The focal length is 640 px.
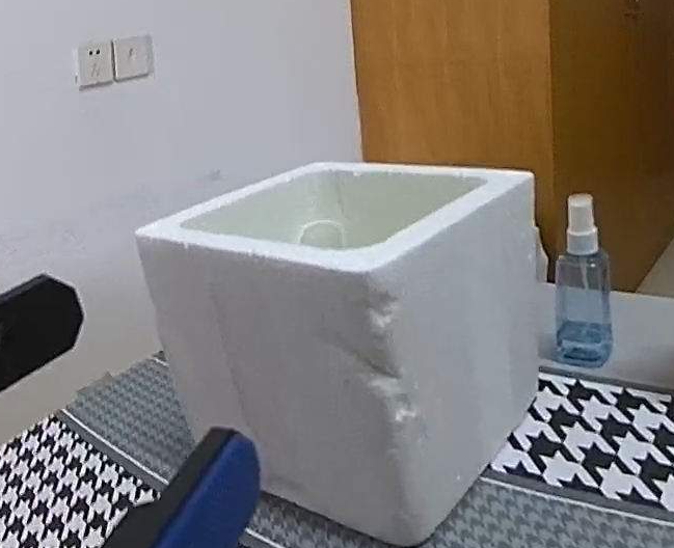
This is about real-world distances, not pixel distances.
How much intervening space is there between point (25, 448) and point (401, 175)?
1.201ft

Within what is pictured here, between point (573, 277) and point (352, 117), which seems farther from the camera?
point (352, 117)

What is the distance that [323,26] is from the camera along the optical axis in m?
1.604

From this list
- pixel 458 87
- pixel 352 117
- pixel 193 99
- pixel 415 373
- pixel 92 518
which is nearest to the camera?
pixel 415 373

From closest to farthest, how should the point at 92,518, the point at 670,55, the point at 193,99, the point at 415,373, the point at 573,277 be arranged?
1. the point at 415,373
2. the point at 92,518
3. the point at 573,277
4. the point at 193,99
5. the point at 670,55

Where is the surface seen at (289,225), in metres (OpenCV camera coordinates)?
(-0.034, -0.033, 0.442)

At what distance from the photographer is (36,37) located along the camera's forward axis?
1054mm

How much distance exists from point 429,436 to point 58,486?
28.2 cm

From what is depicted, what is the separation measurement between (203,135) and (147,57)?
226mm

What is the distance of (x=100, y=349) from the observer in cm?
127.1

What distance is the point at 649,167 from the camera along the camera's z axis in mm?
2148

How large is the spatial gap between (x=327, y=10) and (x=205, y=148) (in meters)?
0.527

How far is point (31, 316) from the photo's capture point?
13.4 centimetres

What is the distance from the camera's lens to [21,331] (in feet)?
0.433

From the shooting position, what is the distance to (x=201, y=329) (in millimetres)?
342

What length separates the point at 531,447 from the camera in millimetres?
374

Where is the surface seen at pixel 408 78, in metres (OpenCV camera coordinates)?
(0.175, -0.516, 1.627)

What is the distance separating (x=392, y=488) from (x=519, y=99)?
132.1 centimetres

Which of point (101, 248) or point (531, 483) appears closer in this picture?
point (531, 483)

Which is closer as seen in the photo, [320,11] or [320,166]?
[320,166]

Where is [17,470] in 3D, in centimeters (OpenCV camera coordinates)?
(-25.6, 14.6, 43.1)

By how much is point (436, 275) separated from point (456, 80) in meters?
1.360

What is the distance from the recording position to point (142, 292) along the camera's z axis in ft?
4.369
